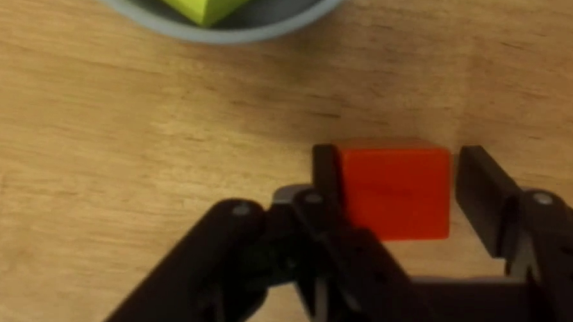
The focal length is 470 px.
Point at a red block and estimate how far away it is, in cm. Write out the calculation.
Pixel: (397, 191)
Opposite edges: (394, 143), (395, 240)
Size in pixels = √((395 − 394)² + (240 − 143)²) = 97 px
Actual size ≈ 3.0 cm
Distance from the camera = focal length × actual size ÷ size in pixels = 470 × 3.0 ÷ 97 = 14.5 cm
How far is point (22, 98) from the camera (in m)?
0.164
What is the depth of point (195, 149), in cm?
16.9
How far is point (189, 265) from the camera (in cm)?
9.7
